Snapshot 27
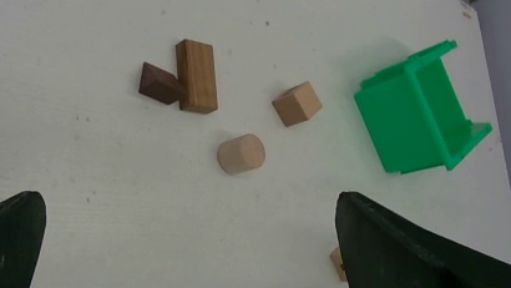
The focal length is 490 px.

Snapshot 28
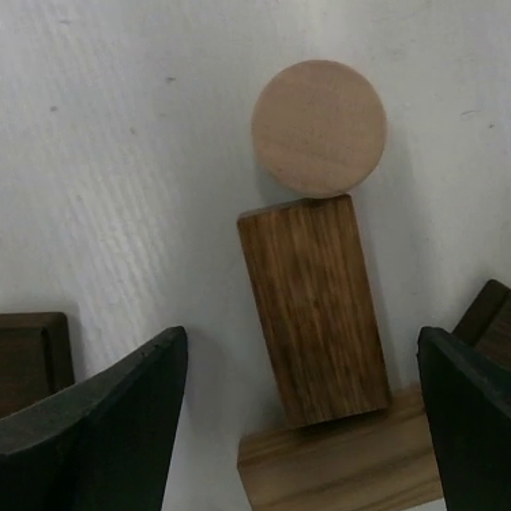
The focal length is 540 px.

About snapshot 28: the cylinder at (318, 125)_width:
3 cm
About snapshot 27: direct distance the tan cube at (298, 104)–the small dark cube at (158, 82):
15 cm
